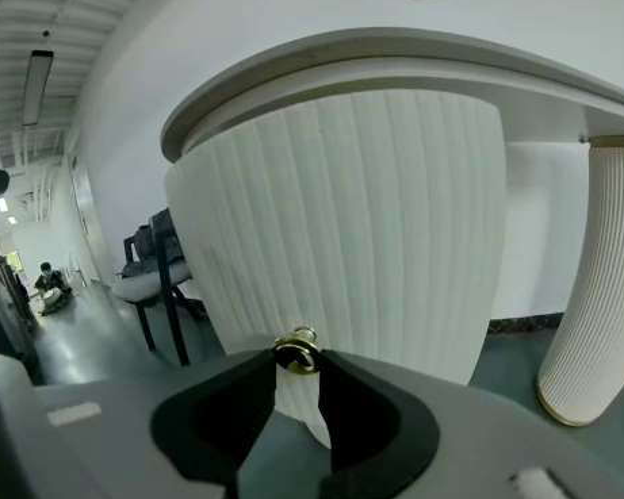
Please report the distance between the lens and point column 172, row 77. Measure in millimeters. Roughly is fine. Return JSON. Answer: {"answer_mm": 739}
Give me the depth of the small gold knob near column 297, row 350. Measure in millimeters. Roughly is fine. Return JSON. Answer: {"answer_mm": 102}
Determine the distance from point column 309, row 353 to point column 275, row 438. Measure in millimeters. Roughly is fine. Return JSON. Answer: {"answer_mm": 668}
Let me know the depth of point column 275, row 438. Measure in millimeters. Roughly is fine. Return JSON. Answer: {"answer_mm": 489}
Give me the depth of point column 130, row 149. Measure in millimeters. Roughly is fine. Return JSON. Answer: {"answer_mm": 1015}
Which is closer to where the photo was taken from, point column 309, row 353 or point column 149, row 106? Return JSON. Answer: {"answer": "point column 309, row 353"}
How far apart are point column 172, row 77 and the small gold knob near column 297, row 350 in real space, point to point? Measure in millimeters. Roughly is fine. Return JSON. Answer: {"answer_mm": 1357}
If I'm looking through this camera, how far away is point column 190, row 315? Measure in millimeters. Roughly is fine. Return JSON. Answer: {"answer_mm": 1155}
